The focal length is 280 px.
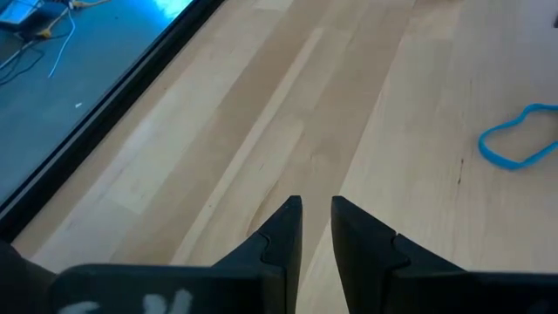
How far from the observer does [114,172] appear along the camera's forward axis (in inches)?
10.08

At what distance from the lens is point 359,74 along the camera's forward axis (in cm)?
26.5

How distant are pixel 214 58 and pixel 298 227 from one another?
0.286 meters

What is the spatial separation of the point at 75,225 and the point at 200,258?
12.0 centimetres

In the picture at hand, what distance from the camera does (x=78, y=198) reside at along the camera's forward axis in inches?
9.70

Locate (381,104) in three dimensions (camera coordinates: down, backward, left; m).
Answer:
(-0.048, -0.242, -0.086)

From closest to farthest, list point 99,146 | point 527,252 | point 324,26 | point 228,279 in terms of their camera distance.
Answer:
point 228,279 → point 527,252 → point 99,146 → point 324,26

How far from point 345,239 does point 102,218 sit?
22.4 centimetres

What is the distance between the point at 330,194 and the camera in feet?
0.677

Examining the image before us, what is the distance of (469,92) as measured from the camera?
0.761 ft

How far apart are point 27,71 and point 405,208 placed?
2.820m

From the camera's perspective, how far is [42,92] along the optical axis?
1.910m

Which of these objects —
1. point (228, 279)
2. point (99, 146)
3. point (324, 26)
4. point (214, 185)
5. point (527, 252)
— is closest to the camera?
point (228, 279)

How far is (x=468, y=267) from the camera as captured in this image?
16.6 centimetres

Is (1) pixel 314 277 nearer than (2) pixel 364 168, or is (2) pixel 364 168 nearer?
(1) pixel 314 277

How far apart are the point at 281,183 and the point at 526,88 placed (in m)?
0.211

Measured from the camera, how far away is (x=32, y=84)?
198.2 centimetres

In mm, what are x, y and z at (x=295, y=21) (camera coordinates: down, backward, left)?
(-162, -329, -16)

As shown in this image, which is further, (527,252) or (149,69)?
(149,69)

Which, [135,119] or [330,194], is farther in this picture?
[135,119]

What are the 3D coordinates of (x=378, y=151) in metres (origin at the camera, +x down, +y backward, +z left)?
(-0.007, -0.218, -0.075)

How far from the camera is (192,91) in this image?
0.296 m

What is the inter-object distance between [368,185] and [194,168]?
142 millimetres
